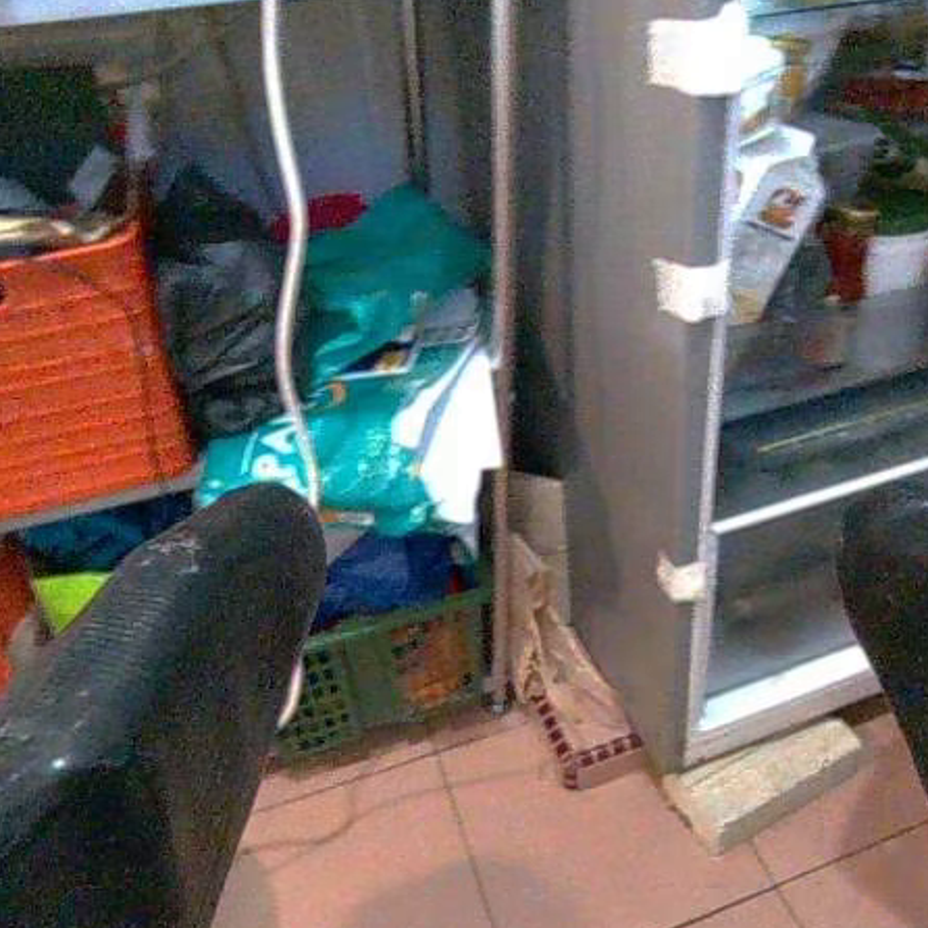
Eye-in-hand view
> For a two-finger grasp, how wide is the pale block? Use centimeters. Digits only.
7.7
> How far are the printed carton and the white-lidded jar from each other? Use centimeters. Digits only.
15.7
